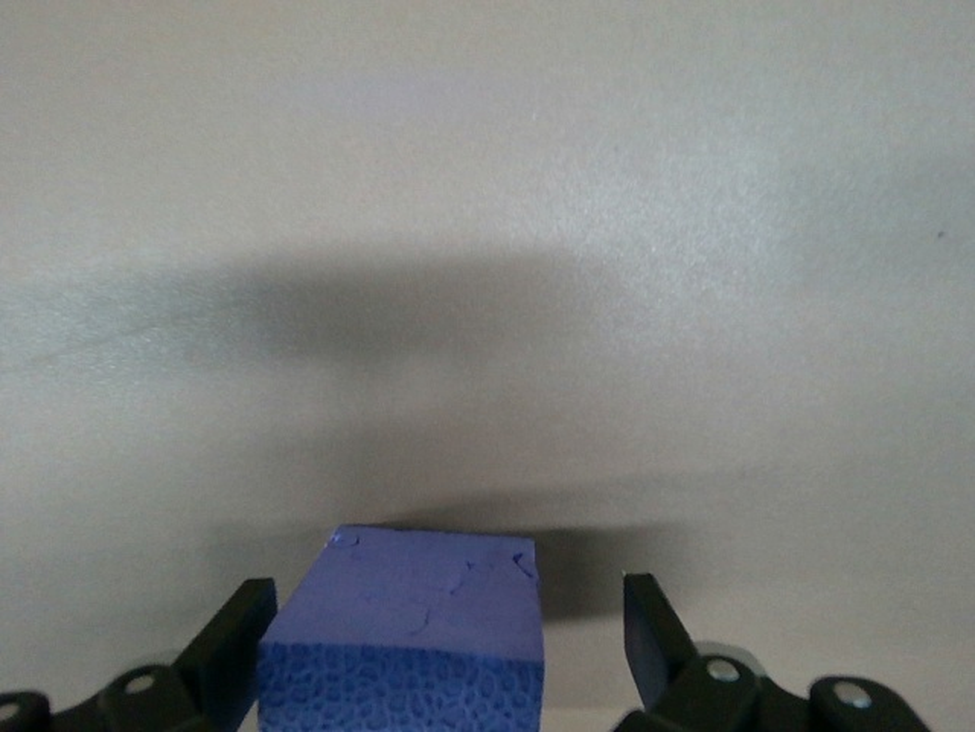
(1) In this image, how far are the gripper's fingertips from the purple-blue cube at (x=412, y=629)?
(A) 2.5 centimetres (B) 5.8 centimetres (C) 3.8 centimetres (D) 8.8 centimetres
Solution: C
